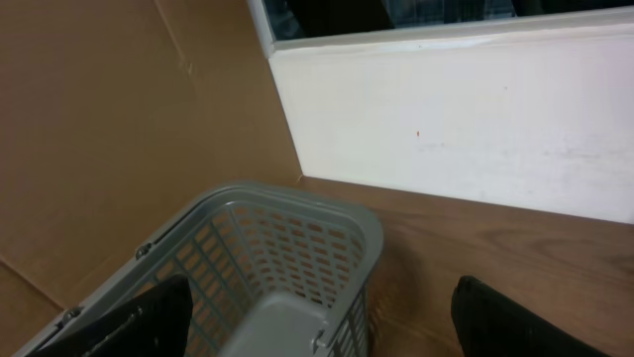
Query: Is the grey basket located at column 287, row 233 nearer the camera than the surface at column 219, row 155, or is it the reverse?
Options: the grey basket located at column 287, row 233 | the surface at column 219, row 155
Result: the grey basket located at column 287, row 233
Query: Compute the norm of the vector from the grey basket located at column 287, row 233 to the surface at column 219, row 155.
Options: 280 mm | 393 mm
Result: 280 mm
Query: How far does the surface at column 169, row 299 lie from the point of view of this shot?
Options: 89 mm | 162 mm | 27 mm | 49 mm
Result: 89 mm
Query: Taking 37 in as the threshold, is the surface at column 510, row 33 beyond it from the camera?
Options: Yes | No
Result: No
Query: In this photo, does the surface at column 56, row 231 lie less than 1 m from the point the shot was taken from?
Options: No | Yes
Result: Yes
